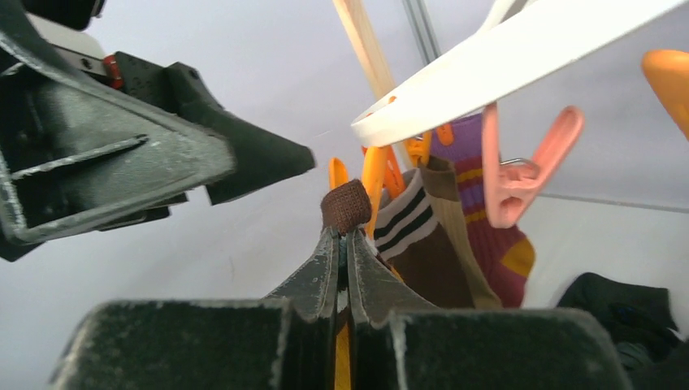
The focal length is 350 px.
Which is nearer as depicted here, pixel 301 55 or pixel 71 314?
pixel 71 314

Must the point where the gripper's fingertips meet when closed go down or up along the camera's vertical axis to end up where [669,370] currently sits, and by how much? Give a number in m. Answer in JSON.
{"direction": "down", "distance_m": 0.105}

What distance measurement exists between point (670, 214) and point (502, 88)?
0.69m

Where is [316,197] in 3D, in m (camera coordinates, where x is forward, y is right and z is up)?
(0.705, -0.062, -0.004)

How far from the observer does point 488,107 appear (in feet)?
0.40

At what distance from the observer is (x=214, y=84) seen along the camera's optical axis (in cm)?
57.4

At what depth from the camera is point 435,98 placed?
0.14m

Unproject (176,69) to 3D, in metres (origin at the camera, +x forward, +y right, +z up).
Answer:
(0.233, -0.114, 0.084)

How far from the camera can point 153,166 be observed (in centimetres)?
13.0

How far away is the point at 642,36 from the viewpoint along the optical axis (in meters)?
0.52

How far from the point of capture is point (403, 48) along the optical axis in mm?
773

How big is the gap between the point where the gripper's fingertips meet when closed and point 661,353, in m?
0.38

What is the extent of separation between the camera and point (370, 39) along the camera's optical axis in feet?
1.11

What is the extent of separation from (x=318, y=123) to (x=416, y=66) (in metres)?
0.29

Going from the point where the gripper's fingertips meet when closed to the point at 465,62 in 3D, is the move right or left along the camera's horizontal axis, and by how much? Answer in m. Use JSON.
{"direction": "right", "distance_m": 0.042}

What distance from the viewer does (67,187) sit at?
0.13m

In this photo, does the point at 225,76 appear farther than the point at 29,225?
Yes

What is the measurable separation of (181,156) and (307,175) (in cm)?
56.1

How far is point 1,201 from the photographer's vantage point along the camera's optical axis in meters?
0.12

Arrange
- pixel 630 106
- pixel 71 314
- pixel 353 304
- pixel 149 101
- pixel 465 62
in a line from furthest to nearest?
pixel 630 106 > pixel 71 314 > pixel 149 101 > pixel 465 62 > pixel 353 304

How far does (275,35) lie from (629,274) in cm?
69.3

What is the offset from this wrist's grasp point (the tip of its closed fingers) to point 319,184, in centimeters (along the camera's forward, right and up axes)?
(55.5, -5.4, 3.8)

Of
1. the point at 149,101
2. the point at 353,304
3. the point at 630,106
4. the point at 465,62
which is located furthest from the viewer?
the point at 630,106

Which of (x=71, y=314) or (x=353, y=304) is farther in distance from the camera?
(x=71, y=314)

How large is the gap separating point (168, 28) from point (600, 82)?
714mm

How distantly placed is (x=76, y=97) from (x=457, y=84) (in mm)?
143

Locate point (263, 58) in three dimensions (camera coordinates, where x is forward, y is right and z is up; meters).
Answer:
(0.613, -0.147, 0.241)
